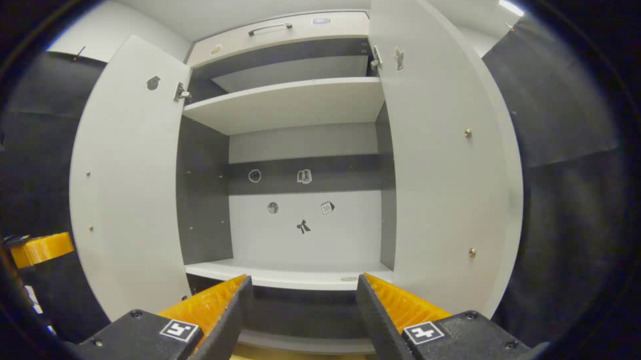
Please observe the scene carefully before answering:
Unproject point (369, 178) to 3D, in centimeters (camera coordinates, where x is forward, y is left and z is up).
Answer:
(63.1, -14.8, 0.8)

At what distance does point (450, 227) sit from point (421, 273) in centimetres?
9.7

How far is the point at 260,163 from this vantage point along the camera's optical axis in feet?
2.248

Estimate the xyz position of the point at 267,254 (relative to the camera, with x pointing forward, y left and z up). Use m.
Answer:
(0.647, 0.173, -0.281)

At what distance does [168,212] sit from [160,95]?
1.053ft

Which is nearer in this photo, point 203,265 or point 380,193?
point 203,265

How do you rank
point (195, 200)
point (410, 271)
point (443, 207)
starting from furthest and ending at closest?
point (195, 200), point (410, 271), point (443, 207)

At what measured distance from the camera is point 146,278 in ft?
0.944

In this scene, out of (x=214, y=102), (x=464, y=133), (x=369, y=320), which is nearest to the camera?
(x=369, y=320)

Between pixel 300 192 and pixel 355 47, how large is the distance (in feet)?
1.669

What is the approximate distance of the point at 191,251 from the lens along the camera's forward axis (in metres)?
0.452

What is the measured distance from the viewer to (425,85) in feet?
0.608

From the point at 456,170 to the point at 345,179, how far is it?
0.493 m

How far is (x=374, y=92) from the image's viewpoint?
0.399m

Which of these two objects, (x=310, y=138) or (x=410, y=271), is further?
(x=310, y=138)

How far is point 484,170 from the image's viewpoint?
0.368ft

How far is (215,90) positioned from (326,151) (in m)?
0.425

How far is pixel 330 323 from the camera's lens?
17.84 inches

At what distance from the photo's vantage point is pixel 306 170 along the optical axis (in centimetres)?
66.4

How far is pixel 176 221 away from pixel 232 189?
28.6 cm

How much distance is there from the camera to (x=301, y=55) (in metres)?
0.460

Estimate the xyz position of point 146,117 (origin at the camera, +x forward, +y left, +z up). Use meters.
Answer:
(0.325, 0.372, 0.168)

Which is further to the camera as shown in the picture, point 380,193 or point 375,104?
point 380,193
